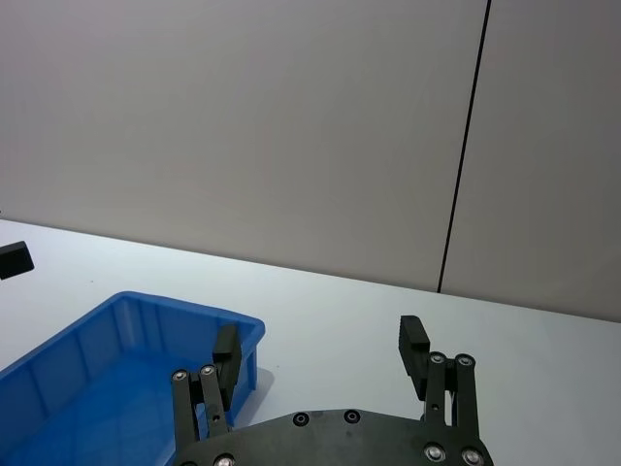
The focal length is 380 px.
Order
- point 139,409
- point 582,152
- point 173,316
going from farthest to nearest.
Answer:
1. point 582,152
2. point 173,316
3. point 139,409

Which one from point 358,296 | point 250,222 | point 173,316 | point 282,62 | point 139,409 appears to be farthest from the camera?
point 250,222

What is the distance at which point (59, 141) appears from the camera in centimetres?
66.1

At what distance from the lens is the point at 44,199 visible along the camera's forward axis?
727mm

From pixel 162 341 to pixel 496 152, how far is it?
452mm

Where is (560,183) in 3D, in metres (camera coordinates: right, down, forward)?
(0.305, -0.060, 0.459)

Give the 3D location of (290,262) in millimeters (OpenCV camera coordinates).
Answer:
(-29, 47, 620)

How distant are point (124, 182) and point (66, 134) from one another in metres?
0.13

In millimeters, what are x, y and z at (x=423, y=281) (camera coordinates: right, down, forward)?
(170, 70, 564)

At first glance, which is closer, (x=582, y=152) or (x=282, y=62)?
(x=582, y=152)

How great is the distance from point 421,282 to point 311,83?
0.32 m

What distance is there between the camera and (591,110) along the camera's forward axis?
1.380ft

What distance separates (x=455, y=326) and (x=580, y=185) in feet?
0.74

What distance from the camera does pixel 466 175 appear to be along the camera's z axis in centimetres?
49.0

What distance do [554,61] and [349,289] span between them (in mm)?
372

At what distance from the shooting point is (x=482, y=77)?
443 mm

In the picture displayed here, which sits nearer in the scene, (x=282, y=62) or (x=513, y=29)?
(x=513, y=29)

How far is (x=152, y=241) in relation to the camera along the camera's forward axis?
687mm

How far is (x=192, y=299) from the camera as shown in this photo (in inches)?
20.96

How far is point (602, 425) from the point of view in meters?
0.35

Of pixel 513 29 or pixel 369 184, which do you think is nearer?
pixel 513 29

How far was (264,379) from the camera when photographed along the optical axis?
1.316 ft

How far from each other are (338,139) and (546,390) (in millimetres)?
377
